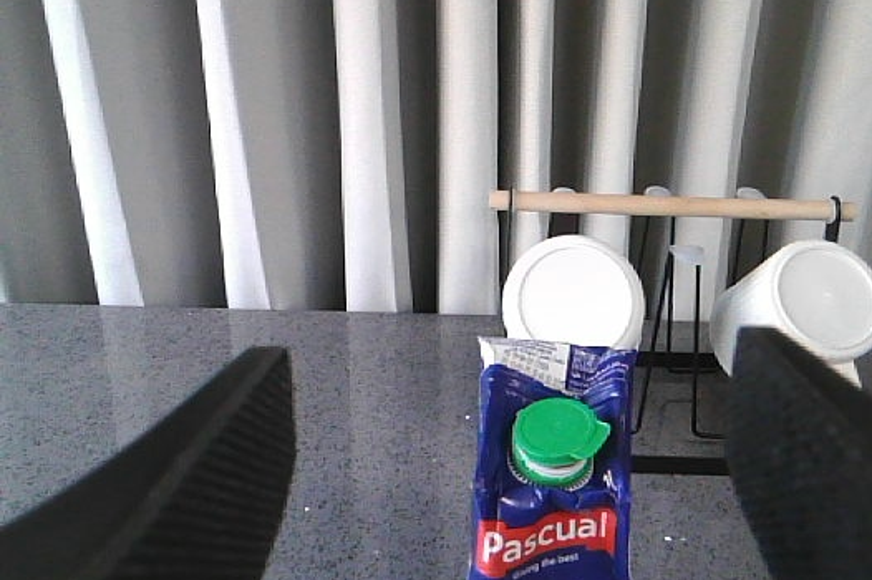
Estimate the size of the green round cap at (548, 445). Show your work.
Physical size ≈ 3.2 cm
Endpoints: (527, 474), (580, 402)
Size in the image = √((580 − 527)² + (474 − 402)²) = 89 px
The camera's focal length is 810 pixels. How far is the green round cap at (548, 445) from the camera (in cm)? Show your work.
Depth = focal length × physical size / size in the image = 810 × 3.2 / 89 = 29.1 cm
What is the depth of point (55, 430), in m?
0.578
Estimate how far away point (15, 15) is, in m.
0.664
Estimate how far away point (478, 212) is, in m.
0.681
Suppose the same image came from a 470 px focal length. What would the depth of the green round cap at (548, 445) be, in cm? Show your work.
Depth = focal length × physical size / size in the image = 470 × 3.2 / 89 = 16.9 cm
